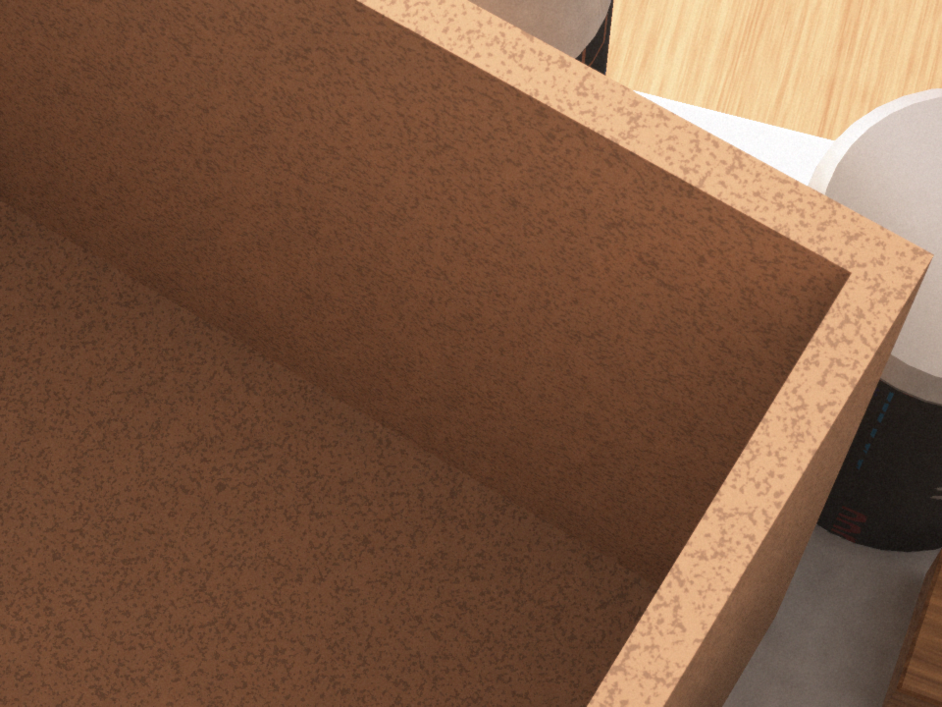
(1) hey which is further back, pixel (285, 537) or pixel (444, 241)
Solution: Pixel (285, 537) is the more distant one.
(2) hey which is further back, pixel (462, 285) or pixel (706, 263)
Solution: Pixel (462, 285) is the more distant one.
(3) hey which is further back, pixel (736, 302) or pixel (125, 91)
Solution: Pixel (125, 91) is the more distant one.
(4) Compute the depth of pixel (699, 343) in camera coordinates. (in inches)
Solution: It's roughly 17.7 inches from the lens.
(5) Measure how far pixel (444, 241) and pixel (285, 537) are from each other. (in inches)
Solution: Somewhere around 5.7 inches.
